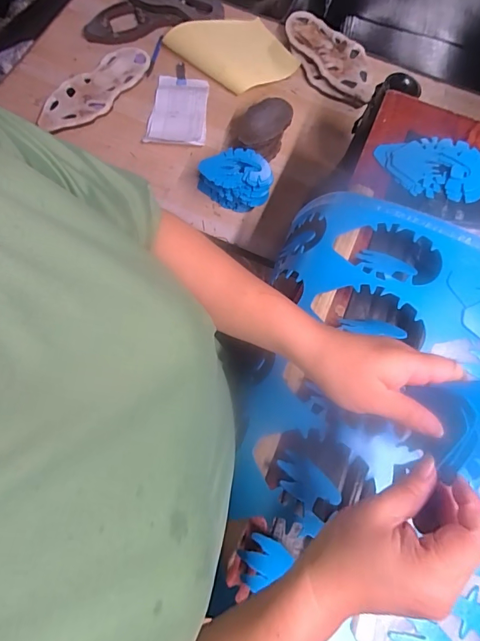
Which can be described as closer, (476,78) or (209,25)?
(209,25)

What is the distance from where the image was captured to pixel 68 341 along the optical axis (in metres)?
0.214

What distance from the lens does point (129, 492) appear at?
227mm

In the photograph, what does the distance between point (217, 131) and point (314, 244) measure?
49.6cm

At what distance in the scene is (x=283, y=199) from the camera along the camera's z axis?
2.654 ft

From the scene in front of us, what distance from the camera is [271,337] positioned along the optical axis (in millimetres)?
330

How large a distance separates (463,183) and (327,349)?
1.265 feet

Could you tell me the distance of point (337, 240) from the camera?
0.487 meters

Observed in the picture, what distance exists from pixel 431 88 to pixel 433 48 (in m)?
0.381

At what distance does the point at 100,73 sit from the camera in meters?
0.829

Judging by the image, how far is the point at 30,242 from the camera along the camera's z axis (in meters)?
0.211

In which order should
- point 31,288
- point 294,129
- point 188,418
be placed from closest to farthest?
1. point 31,288
2. point 188,418
3. point 294,129

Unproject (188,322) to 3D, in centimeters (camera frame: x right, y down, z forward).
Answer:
(-3.8, 0.0, 28.8)

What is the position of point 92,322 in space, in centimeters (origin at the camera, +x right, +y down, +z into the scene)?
(-8.5, -0.1, 22.8)

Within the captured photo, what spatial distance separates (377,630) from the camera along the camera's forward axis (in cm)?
38.8

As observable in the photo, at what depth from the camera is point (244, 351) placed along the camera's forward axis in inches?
19.78

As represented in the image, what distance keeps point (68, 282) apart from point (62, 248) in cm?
2.2

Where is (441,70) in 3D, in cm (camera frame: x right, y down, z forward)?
(64.2, -79.9, 118.3)

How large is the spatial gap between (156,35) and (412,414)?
40.13 inches

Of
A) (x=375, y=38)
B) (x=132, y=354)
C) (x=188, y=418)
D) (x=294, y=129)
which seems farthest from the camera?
(x=375, y=38)

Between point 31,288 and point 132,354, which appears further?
point 132,354

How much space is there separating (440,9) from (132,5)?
3.135 ft

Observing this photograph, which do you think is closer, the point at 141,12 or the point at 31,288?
the point at 31,288
